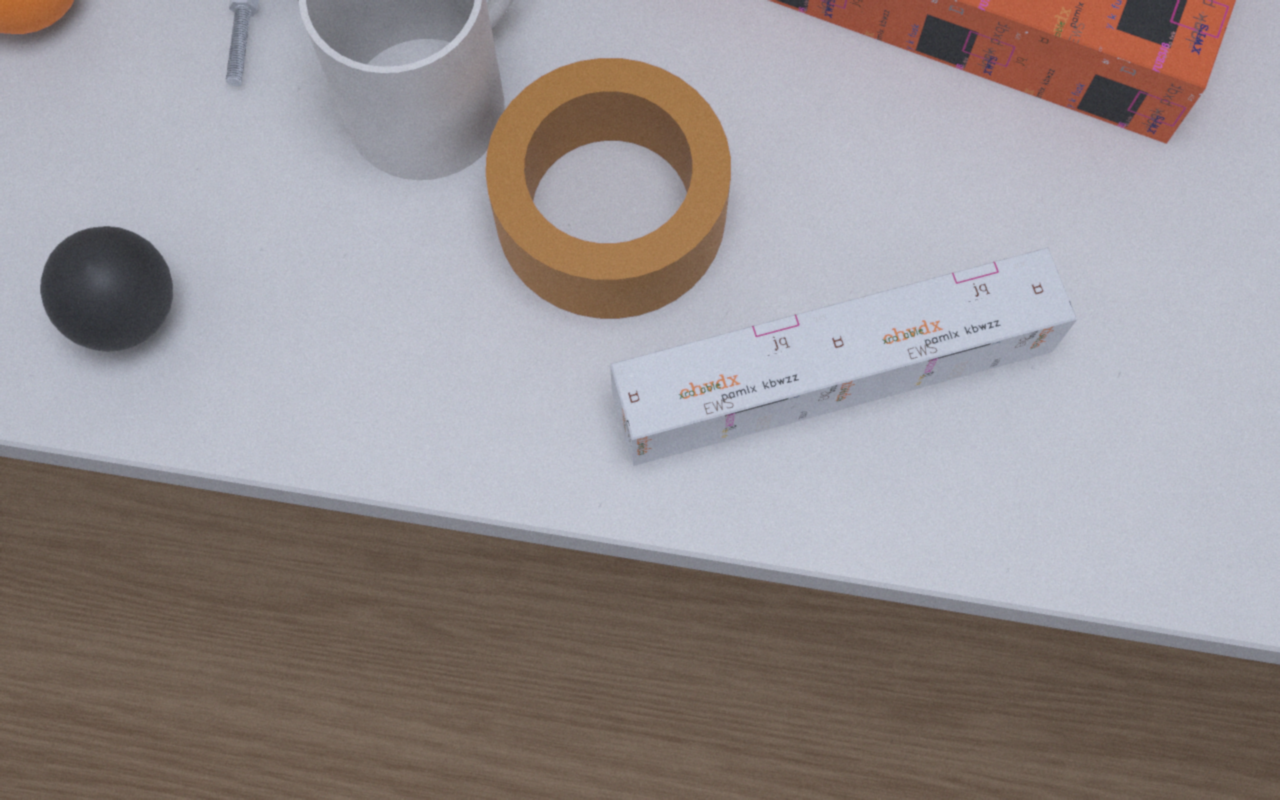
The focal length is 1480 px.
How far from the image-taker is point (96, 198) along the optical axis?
0.715 metres

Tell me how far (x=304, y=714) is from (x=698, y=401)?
2.721 feet

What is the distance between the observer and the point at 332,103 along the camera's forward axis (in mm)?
730

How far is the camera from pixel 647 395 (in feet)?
2.087

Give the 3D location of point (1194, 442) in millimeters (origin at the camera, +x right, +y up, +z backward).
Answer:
(253, -19, -674)

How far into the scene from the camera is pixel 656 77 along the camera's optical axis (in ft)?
2.228

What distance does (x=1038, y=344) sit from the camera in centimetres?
66.8

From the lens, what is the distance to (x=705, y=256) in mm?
679

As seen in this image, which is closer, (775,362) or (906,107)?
(775,362)

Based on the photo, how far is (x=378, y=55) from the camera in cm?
73.4

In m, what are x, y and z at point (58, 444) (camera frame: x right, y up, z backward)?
(-0.266, -0.020, -0.677)

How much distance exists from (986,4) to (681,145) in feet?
0.509

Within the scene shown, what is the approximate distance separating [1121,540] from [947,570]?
8.0cm

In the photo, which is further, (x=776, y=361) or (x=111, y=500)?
(x=111, y=500)

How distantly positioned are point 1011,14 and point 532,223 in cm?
24.2

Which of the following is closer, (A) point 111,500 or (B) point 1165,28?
(B) point 1165,28

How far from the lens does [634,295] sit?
0.669 metres
